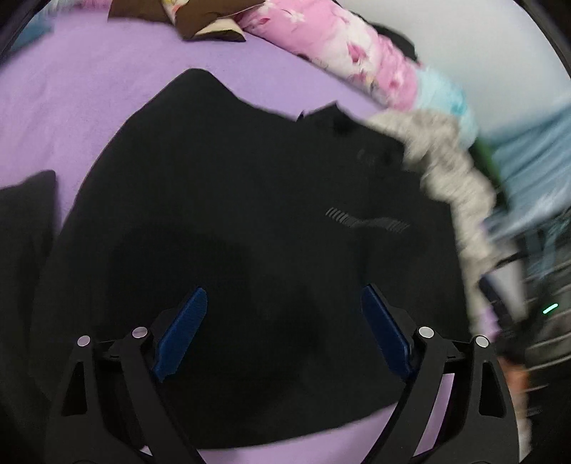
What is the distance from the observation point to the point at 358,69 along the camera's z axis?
0.455 meters

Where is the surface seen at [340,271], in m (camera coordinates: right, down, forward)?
(0.064, 0.042, 0.231)

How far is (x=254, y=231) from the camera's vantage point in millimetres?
199

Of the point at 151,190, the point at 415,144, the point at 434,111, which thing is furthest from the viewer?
the point at 434,111

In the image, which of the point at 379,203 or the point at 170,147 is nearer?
the point at 170,147

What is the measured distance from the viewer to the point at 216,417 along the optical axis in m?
0.125

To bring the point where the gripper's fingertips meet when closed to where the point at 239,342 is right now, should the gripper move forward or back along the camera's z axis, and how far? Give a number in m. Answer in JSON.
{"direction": "forward", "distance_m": 0.030}

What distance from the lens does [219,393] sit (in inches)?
5.35

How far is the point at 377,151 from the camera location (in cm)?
32.4

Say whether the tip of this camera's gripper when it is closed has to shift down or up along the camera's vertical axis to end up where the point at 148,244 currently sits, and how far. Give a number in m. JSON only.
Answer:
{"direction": "up", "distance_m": 0.025}

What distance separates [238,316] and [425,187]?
1.546 ft

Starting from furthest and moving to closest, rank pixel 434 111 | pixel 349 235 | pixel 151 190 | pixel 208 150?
pixel 434 111, pixel 349 235, pixel 208 150, pixel 151 190

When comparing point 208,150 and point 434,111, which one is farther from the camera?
point 434,111

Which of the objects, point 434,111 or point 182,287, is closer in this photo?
point 182,287

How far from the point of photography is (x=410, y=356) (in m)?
0.061

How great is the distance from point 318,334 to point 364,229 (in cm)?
14.0

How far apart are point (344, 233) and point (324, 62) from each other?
0.491m

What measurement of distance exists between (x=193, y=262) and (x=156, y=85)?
287 mm

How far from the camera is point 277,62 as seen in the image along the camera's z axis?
39.1 cm

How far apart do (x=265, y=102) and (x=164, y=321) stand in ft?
1.158

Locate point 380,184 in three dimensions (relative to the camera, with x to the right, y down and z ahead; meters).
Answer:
(0.146, -0.069, 0.298)

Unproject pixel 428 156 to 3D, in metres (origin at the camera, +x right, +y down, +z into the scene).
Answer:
(0.300, -0.153, 0.360)

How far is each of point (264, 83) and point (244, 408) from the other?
0.469 metres

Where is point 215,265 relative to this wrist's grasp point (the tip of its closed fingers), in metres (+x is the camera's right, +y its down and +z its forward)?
(-0.053, -0.008, 0.045)

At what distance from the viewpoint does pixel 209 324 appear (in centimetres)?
15.6

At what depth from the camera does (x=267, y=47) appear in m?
0.405

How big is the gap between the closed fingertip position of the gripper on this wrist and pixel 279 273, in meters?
0.067
